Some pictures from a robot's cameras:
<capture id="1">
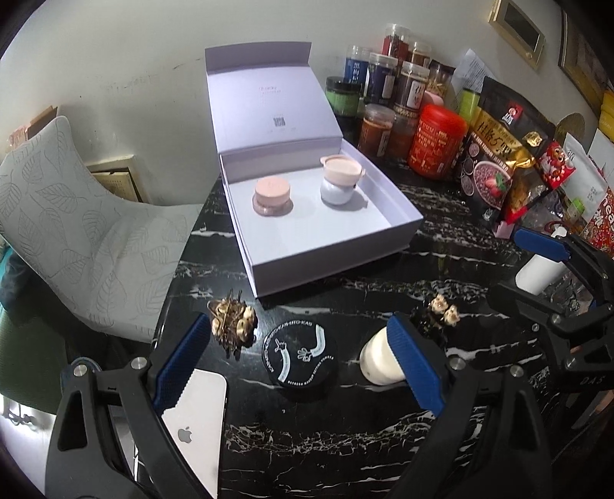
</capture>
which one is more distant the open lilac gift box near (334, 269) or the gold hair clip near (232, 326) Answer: The open lilac gift box is further.
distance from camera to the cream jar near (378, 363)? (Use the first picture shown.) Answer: Somewhere near 175 mm.
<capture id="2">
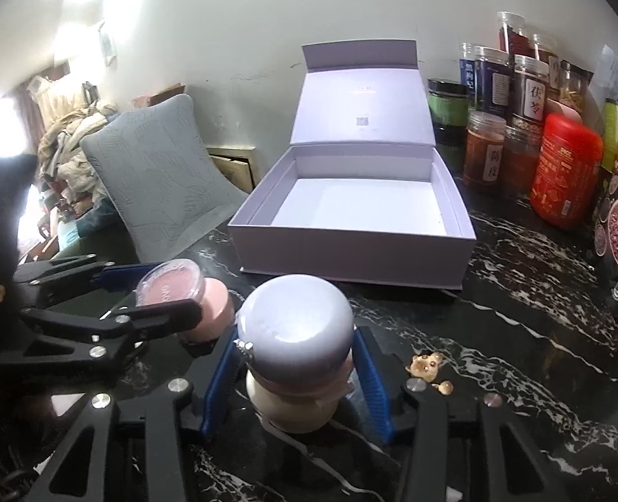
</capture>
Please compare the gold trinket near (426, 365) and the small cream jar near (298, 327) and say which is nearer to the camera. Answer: The small cream jar is in front.
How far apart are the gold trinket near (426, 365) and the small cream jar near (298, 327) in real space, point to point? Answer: Just about 93 mm.
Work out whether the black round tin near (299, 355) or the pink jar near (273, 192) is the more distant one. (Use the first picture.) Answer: The pink jar is farther.
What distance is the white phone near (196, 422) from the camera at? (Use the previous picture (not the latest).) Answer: About 160 mm from the camera.
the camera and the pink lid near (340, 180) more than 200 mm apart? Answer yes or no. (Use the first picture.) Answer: Yes
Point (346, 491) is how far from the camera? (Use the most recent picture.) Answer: About 118 mm from the camera.
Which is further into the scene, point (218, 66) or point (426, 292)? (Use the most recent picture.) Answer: Probably point (218, 66).
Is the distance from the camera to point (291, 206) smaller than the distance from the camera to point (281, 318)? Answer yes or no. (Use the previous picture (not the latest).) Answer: No
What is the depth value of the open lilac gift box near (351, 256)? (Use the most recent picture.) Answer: Its depth is about 237 mm.
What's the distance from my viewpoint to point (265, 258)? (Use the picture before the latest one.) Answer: It's roughly 291 mm from the lens.
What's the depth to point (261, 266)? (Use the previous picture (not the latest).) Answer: 221 mm from the camera.
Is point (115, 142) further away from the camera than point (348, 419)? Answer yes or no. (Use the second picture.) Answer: Yes
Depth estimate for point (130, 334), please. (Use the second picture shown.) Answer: It's 106 mm away.
